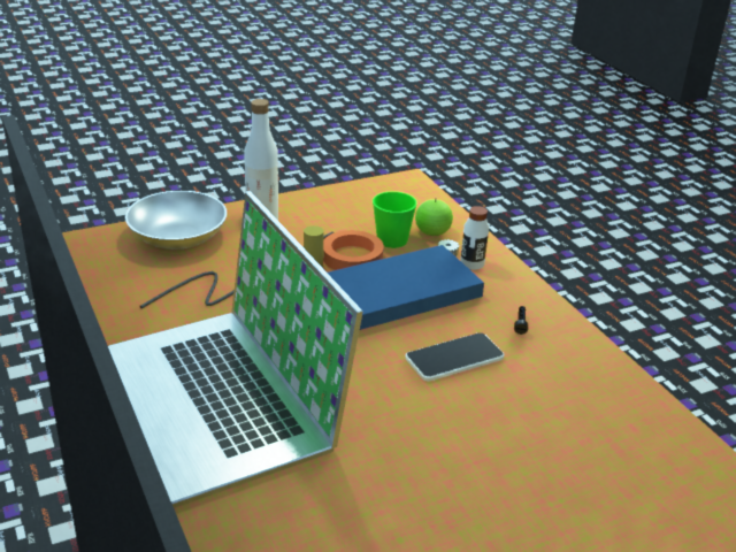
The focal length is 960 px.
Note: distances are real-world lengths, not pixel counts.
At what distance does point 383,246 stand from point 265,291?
0.34 meters

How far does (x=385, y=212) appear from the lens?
168.4 cm

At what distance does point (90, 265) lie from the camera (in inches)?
64.77

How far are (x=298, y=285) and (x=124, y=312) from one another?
1.226 feet

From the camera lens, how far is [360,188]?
192.5 cm

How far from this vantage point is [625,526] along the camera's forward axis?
1192 mm

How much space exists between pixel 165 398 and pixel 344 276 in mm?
389

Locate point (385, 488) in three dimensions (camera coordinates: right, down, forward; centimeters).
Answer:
(2.3, 27.1, 123.0)

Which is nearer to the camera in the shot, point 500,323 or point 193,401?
point 193,401

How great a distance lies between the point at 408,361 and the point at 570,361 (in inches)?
9.83

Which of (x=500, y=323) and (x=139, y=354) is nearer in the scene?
(x=139, y=354)

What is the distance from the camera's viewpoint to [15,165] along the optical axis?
5.001 feet

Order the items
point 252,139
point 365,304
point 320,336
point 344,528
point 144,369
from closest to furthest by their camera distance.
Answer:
point 344,528 < point 320,336 < point 144,369 < point 365,304 < point 252,139

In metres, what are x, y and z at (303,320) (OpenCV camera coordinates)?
(-0.088, 0.060, 1.304)

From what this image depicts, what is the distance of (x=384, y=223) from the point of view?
1.70 meters

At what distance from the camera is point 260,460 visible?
124.6 cm

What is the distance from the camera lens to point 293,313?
4.353 feet
